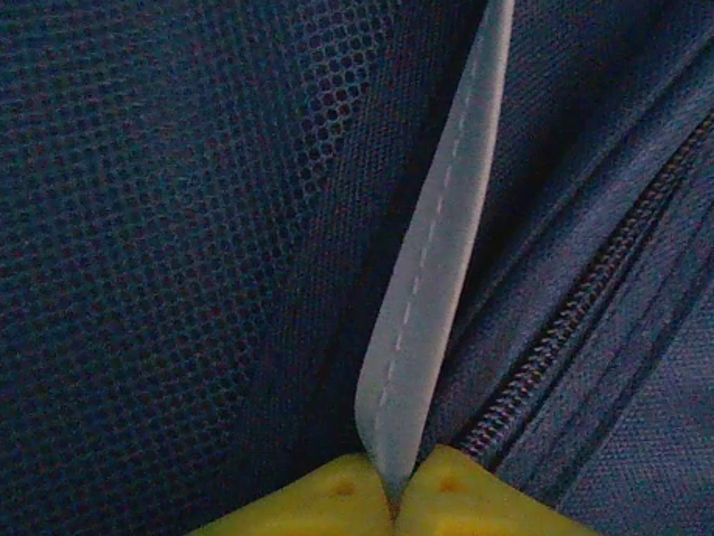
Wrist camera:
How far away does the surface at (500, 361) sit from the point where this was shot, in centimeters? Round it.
11
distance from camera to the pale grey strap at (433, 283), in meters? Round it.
0.09
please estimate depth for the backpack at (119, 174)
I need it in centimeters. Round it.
8
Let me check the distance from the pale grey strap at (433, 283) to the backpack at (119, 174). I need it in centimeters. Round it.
5
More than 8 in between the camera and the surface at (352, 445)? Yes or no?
no
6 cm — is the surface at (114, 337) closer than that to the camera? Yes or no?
no
